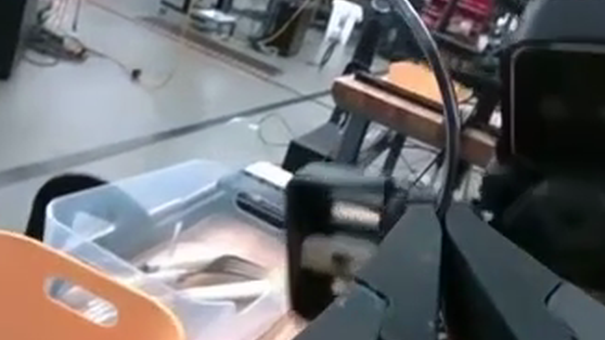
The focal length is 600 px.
**What's the depth to the spot at pixel (30, 129)?
A: 2.9 metres
B: 5.1 metres**
A

**is the spot at pixel (206, 49) nearer to camera compared to the spot at pixel (41, 106)
A: No
B: Yes**
A

**Would you say the spot at pixel (416, 97) or the spot at pixel (78, 78) is farther from the camera?
A: the spot at pixel (78, 78)
B: the spot at pixel (416, 97)**
A

**What's the range from the camera to the spot at pixel (58, 28)?
A: 9.0 metres
B: 4.2 metres**
B

**Tell me how far into the scene the spot at pixel (271, 86) sits, measured from the camera.
A: 8.7 metres
B: 15.7 metres
C: 4.8 metres**
C

**Measure the spot at pixel (78, 78) to the spot at pixel (416, 97), straight line.
A: 2.5 metres
B: 1.7 metres
C: 1.1 metres
D: 3.8 metres**
A

**What's the distance between the spot at pixel (206, 49) and the spot at pixel (41, 106)?
A: 4.0 metres
B: 2.3 metres
C: 1.3 metres
D: 6.8 metres**
B

